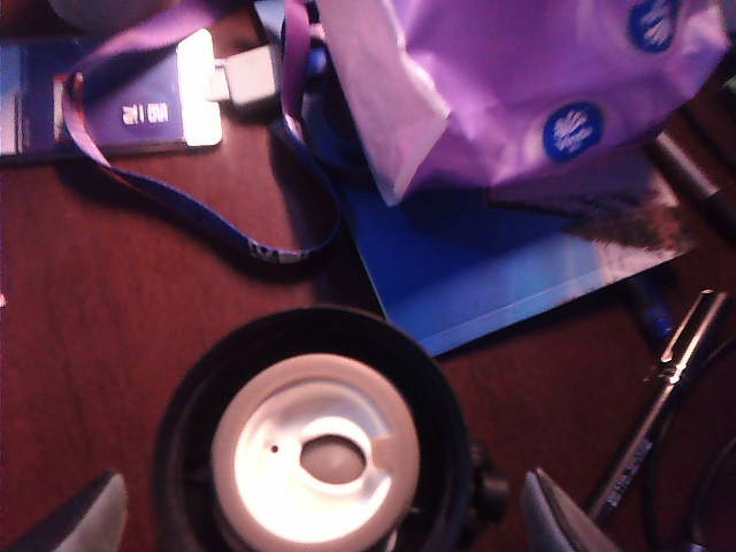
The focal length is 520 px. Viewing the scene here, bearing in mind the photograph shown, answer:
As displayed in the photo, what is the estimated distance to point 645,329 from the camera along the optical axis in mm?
238

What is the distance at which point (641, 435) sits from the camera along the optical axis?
216 mm

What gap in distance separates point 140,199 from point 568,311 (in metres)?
0.20

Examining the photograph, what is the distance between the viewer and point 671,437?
0.22m

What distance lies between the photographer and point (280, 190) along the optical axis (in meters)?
0.24

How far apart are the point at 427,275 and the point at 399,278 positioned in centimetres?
1.2

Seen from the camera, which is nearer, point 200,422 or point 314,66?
point 200,422

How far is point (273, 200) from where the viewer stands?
23.7 cm

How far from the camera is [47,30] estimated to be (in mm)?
251

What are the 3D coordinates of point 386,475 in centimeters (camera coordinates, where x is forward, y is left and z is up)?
(10.3, -0.2, -3.9)

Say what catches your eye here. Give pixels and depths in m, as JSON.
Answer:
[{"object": "cap", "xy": [316, 450], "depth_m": 0.105}]

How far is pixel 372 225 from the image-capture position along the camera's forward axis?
231 mm

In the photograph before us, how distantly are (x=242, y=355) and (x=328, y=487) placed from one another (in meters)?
0.03

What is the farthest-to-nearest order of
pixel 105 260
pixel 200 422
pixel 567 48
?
pixel 105 260, pixel 567 48, pixel 200 422

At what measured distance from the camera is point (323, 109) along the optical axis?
0.24 m

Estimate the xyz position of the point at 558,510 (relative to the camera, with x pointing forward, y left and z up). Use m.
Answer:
(0.085, -0.030, -0.038)

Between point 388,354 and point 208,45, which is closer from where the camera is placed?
point 388,354

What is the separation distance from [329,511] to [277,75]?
7.93 inches
